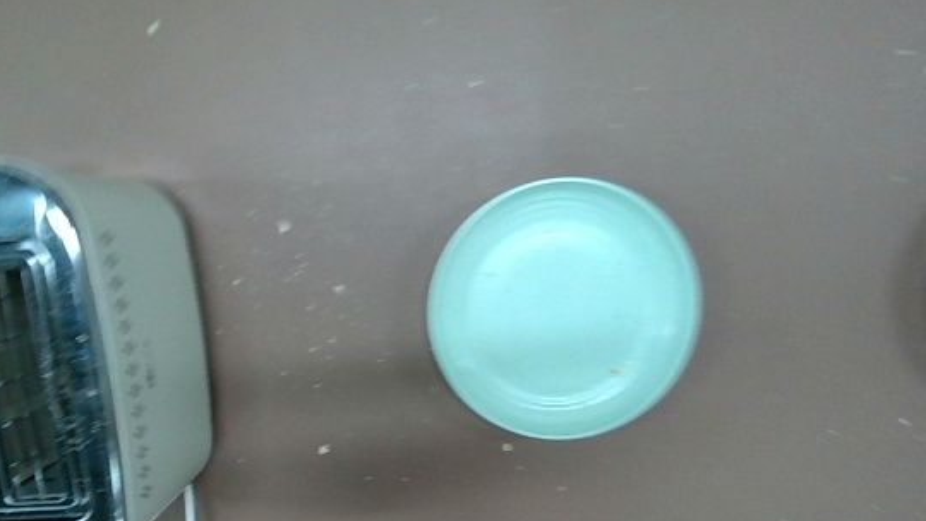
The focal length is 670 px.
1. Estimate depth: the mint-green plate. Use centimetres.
approximately 51.6 centimeters
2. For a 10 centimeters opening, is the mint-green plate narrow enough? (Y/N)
N
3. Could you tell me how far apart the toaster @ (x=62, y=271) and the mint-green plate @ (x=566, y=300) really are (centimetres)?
approximately 35.4 centimeters
